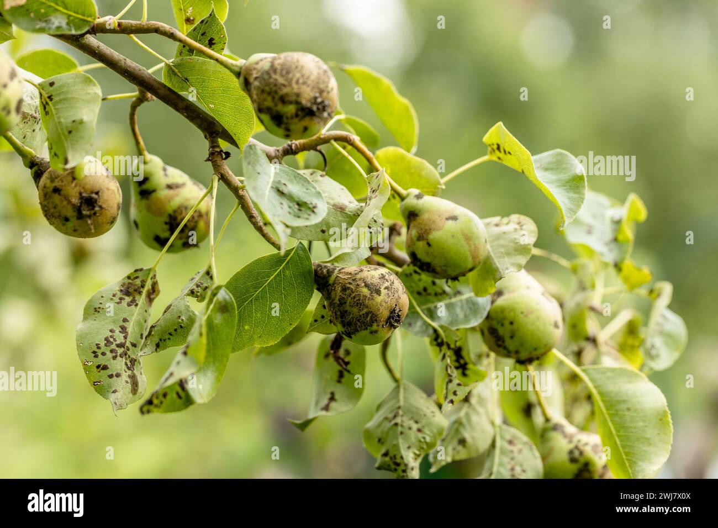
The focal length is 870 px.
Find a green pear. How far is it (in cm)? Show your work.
Pixel: (290, 93)
Edge pixels: (244, 64), (331, 117)
Size in the image = √((331 - 244)² + (117 - 64)²) = 102 px
Actual size ≈ 4.4 cm
Depth = focal length × actual size / size in the image = 870 × 4.4 / 102 = 37.5 cm
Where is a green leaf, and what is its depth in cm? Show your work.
Pixel: (117, 337)
Edge pixels: (114, 408), (129, 274)
Size in the image = √((129 - 114)² + (408 - 274)²) = 135 px
Actual size ≈ 6.5 cm
Depth = focal length × actual size / size in the image = 870 × 6.5 / 135 = 41.9 cm
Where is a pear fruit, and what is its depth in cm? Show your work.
Pixel: (168, 207)
Edge pixels: (143, 157), (188, 247)
Size in the image = √((188 - 143)² + (247 - 157)²) = 101 px
Actual size ≈ 5.5 cm
Depth = focal length × actual size / size in the image = 870 × 5.5 / 101 = 47.4 cm
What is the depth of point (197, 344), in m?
0.35
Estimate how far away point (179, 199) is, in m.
0.47
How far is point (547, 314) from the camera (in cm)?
47.8
